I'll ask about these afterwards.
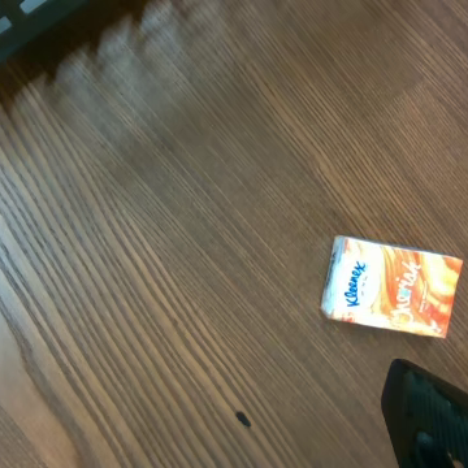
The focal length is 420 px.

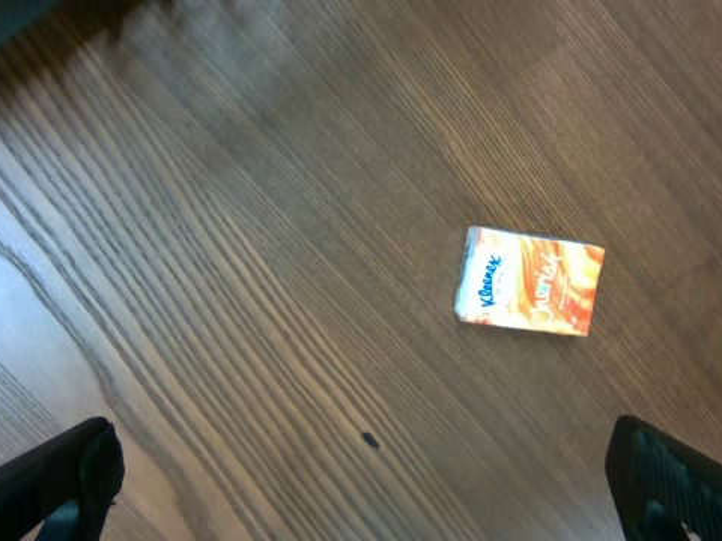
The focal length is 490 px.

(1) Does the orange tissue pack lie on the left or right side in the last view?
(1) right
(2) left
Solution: 1
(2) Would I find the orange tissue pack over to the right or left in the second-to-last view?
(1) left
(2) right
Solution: 2
